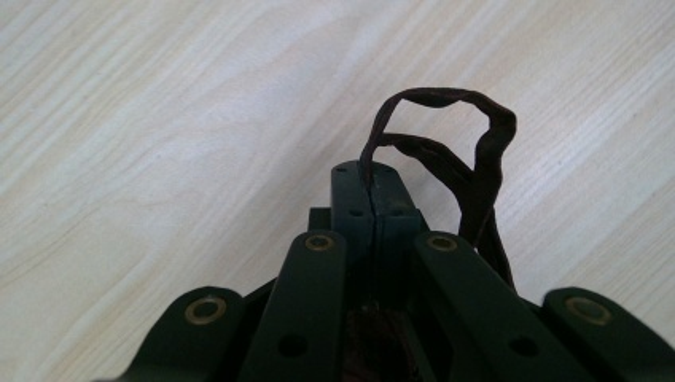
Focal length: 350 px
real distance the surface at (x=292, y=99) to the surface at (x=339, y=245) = 82 millimetres.
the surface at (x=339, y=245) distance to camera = 77 millimetres.
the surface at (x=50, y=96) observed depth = 142 millimetres.
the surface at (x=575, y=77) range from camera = 137 millimetres.
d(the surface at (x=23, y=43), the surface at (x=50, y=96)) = 25 millimetres.
